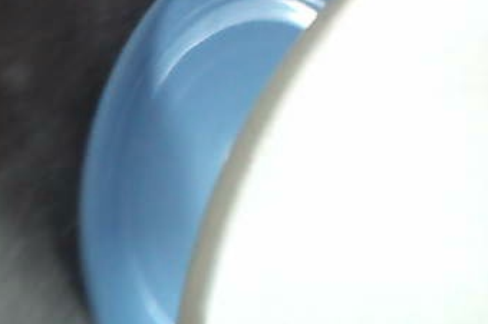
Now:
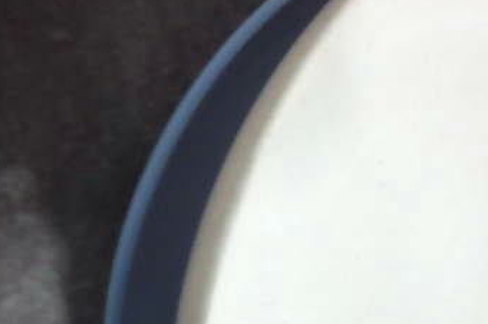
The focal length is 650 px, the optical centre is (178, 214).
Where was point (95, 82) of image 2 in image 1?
[73, 14]
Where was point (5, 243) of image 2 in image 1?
[3, 125]
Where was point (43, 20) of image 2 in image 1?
out of view
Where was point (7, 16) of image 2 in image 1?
out of view
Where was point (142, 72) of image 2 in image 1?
[106, 13]
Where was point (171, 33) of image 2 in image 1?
out of view
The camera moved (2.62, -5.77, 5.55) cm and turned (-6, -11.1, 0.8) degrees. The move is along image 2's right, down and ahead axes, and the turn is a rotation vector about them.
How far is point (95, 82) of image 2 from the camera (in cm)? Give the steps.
In image 1: (73, 14)
Lens distortion: small
With the camera's turn undone = (73, 14) rotated by (6, 11.1, -0.8) degrees = (195, -60)
Shift in y = -60 - 82 = -142 px
Pixels from centre = -60 - 214 = -274 px
Depth = (focal length * move down - pixels from centre * move ahead) / shift = (650 * (-5.77) - (-274) * 5.55) / (-142) = (-3750.5 - (-1520.7)) / (-142) = -2229.8 / (-142) = 15.7 cm
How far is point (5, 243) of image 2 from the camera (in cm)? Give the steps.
In image 1: (3, 125)
Lens distortion: small
With the camera's turn undone = (3, 125) rotated by (6, 11.1, -0.8) degrees = (129, 60)
Shift in y = 60 - 243 = -183 px
Pixels from centre = 60 - 214 = -154 px
Depth = (focal length * move down - pixels from centre * move ahead) / shift = (650 * (-5.77) - (-154) * 5.55) / (-183) = (-3750.5 - (-854.7)) / (-183) = -2895.8 / (-183) = 15.8 cm
